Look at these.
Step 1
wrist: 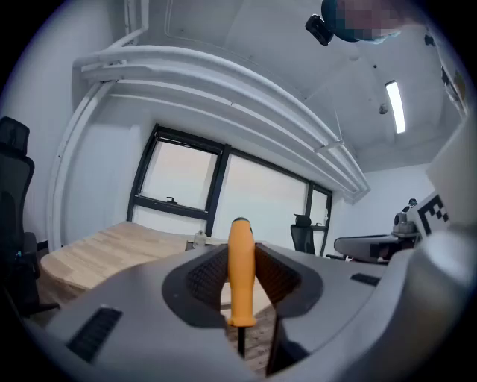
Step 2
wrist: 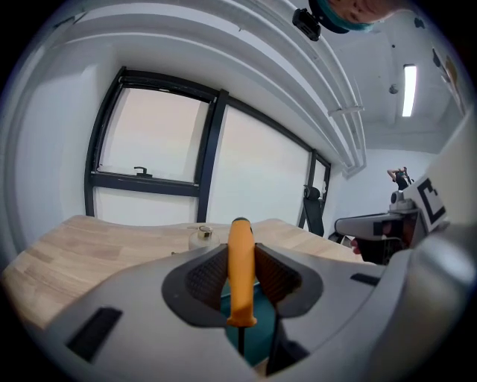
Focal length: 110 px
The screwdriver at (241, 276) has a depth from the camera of 0.09 m.
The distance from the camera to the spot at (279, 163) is 1.27 m.
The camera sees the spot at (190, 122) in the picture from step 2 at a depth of 0.74 m.
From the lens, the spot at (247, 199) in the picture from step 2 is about 1.12 m away.
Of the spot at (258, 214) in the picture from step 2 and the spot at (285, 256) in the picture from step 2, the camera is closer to the spot at (285, 256) in the picture from step 2.
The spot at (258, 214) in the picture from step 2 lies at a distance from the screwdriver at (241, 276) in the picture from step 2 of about 1.17 m.
